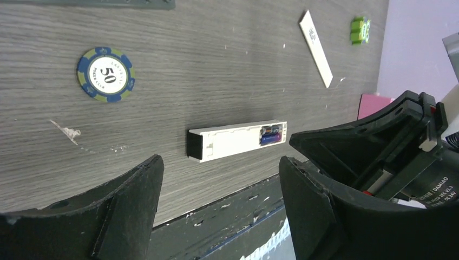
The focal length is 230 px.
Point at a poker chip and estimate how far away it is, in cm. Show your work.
Location: (105, 73)
Endpoints: (106, 47), (106, 101)
Size in pixels = 101 - 47 = 54 px
True size ≈ 3.9 cm
Distance from the camera = focal length × true size / size in pixels = 230 × 3.9 / 54 = 16.6 cm
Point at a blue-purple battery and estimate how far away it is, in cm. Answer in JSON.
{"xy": [273, 138], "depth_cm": 30.3}
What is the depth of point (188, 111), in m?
0.231
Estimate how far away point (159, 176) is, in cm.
14.0
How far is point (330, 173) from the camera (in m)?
0.247
